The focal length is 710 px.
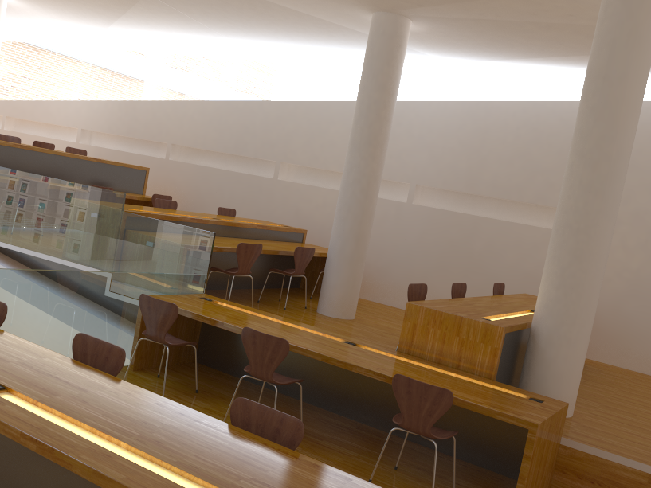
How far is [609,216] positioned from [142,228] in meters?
4.03

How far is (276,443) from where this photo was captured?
2.88 meters

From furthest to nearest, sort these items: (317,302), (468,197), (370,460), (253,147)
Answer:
(253,147) > (468,197) > (317,302) > (370,460)

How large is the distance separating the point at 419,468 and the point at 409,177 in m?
5.26

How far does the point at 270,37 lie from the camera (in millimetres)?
9873

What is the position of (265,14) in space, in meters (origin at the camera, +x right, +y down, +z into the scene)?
(-0.74, -2.85, 8.87)

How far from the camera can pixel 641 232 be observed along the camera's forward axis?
25.5ft

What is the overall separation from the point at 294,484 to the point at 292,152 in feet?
26.5

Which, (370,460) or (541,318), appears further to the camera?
(541,318)

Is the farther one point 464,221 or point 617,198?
point 464,221

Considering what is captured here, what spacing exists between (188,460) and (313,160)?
778 centimetres

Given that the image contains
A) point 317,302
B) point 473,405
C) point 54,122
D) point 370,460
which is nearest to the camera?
point 473,405

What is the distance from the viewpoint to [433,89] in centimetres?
928

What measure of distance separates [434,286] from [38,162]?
5297mm

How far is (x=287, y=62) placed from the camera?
10.5 m

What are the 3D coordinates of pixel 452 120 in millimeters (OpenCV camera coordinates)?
(1611, -1568, 8996)

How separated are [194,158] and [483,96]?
4.90 meters

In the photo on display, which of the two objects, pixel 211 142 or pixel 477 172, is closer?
pixel 477 172

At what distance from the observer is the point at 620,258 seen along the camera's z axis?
25.8 ft

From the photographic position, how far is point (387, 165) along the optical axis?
945 centimetres

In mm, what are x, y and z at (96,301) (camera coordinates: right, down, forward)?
(-1722, 433, 5346)

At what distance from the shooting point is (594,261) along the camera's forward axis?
16.5 ft

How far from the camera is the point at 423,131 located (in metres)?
9.20
